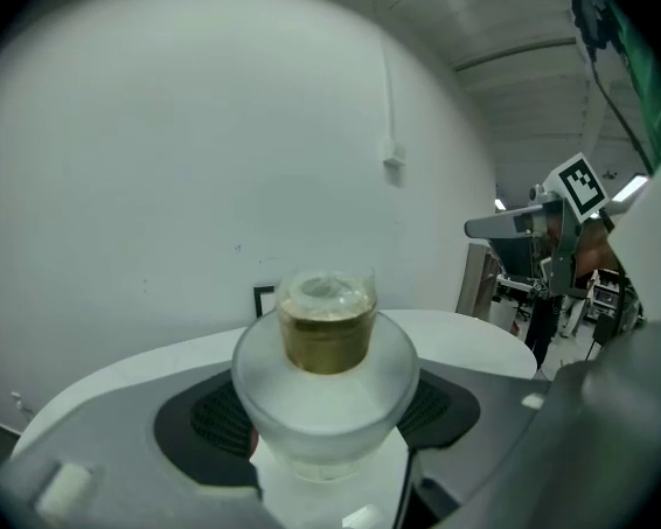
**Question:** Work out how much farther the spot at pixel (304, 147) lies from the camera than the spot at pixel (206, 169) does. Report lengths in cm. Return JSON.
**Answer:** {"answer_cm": 11.3}

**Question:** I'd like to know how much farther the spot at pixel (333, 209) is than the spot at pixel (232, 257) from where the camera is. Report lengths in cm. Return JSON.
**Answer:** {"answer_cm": 12.7}

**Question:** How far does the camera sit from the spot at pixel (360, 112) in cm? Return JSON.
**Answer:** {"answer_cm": 52.4}

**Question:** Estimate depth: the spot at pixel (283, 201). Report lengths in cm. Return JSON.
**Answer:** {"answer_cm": 45.1}

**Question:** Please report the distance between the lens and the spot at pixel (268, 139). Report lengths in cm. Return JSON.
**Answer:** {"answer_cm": 39.9}

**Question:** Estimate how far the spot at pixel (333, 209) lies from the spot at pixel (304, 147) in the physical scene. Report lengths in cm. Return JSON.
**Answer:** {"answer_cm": 20.2}

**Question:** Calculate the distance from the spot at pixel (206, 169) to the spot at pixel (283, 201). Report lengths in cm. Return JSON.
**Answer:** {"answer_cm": 20.9}

